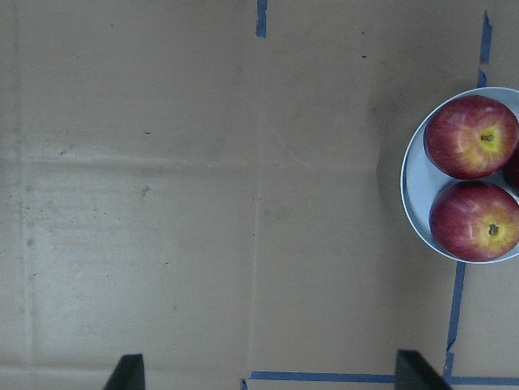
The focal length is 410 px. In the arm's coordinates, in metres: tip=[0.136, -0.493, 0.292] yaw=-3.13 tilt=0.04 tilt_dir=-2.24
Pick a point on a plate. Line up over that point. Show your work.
Plate: at (423, 179)
Where the gripper would land: (243, 248)
Offset right in the picture ≈ 0.191 m
Offset up in the picture ≈ 0.070 m
Picture right, in the arm's axes = (cos(yaw), sin(yaw)) = (cos(-3.13), sin(-3.13)) = (-1.000, -0.012)
Picture up, in the arm's axes = (-sin(yaw), cos(yaw)) = (0.012, -1.000)
Move = offset right · picture right + offset up · picture up = 0.191 · (-1.000, -0.012) + 0.070 · (0.012, -1.000) = (-0.190, -0.072) m
Goal = tip + move = (0.136, -0.493) + (-0.190, -0.072) = (-0.054, -0.565) m
Distance to move = √((-0.190)² + (-0.072)²) = 0.203 m
Already lined up (within 0.02 m)? 0.203 ≥ 0.02, so no
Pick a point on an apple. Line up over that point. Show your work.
Apple: at (472, 132)
Where the gripper would land: (243, 248)
Offset right in the picture ≈ 0.204 m
Offset up in the picture ≈ 0.111 m
Picture right, in the arm's axes = (cos(yaw), sin(yaw)) = (cos(-3.13), sin(-3.13)) = (-1.000, -0.012)
Picture up, in the arm's axes = (-sin(yaw), cos(yaw)) = (0.012, -1.000)
Move = offset right · picture right + offset up · picture up = 0.204 · (-1.000, -0.012) + 0.111 · (0.012, -1.000) = (-0.203, -0.113) m
Goal = tip + move = (0.136, -0.493) + (-0.203, -0.113) = (-0.067, -0.606) m
Distance to move = √((-0.203)² + (-0.113)²) = 0.232 m
Already lined up (within 0.02 m)? 0.232 ≥ 0.02, so no
